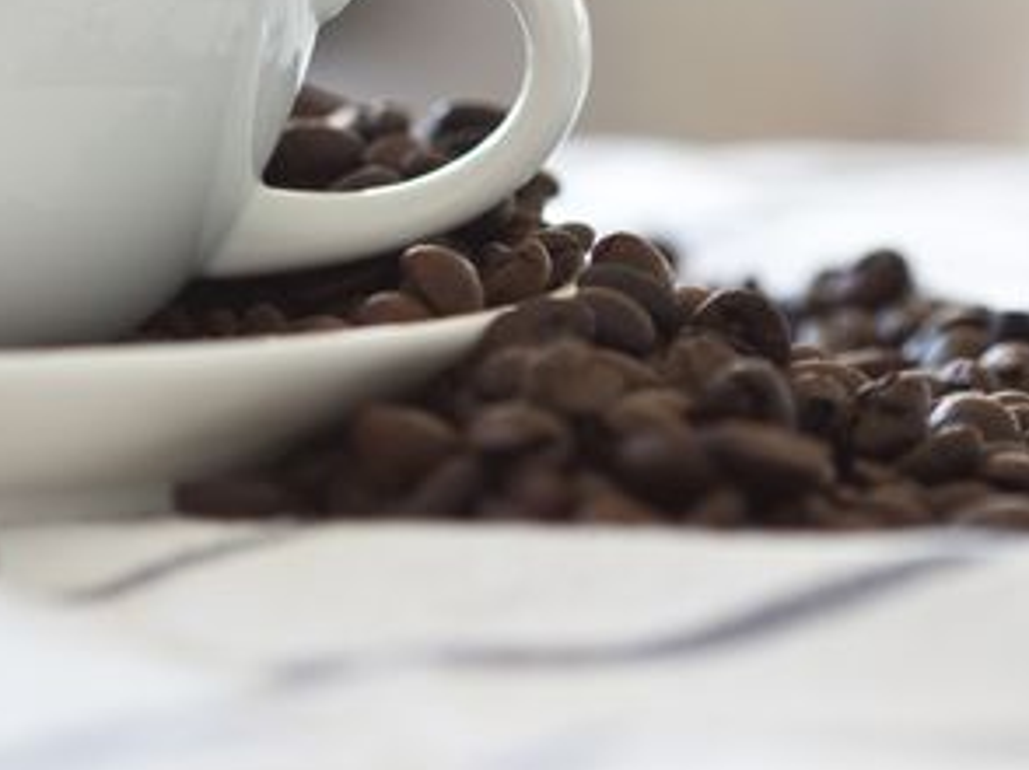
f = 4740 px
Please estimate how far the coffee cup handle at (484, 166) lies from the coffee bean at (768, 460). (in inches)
roughly 2.4 in
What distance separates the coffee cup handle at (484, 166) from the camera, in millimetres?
Around 462 mm.
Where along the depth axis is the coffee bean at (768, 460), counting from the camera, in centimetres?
About 41.1 cm.
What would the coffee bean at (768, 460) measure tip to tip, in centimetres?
It's 1.2 cm long.
